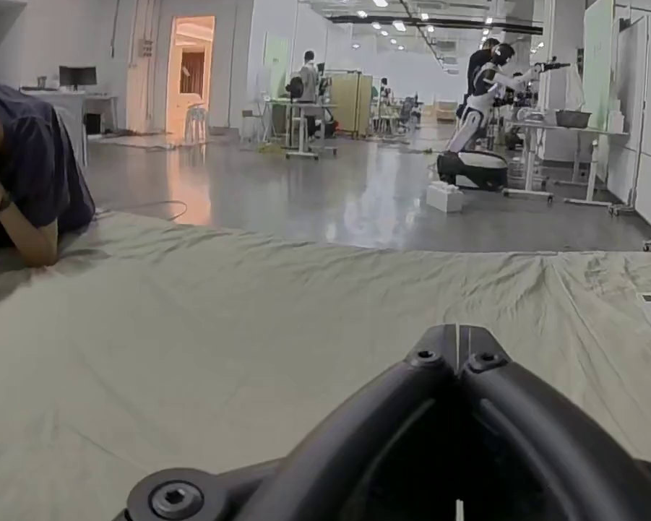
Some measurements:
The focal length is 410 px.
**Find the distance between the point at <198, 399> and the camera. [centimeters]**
53.1 centimeters.

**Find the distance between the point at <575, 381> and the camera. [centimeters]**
49.7 centimeters.

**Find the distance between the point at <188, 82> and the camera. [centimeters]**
728.1 centimeters.

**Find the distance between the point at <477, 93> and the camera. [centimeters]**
356.4 centimeters.

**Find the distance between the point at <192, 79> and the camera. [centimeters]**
724.9 centimeters.

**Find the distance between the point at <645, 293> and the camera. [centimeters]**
67.0 centimeters.

